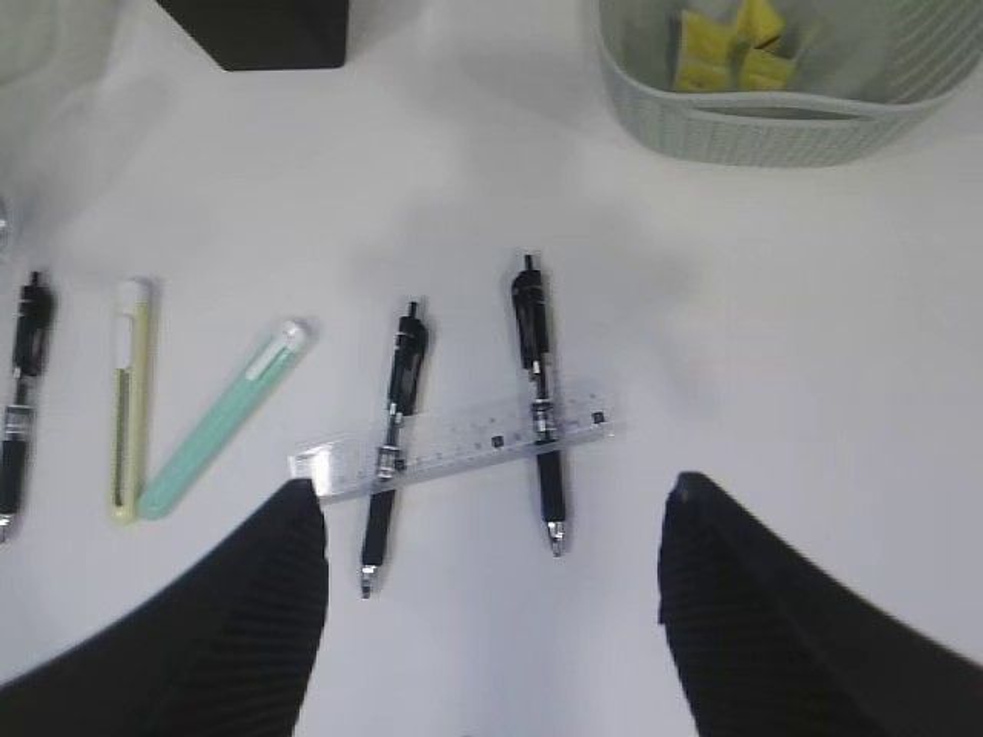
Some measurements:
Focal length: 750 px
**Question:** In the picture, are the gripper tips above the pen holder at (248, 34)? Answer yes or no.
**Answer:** no

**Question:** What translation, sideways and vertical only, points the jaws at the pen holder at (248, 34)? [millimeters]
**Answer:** 118 mm left / 55 mm up

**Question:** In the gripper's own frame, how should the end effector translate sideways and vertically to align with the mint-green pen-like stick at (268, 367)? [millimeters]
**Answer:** 109 mm left / 101 mm down

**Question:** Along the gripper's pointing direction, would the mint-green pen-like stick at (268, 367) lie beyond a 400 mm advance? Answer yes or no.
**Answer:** no

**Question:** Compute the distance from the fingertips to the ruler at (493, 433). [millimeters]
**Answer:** 244 mm

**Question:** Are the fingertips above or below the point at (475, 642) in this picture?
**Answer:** above

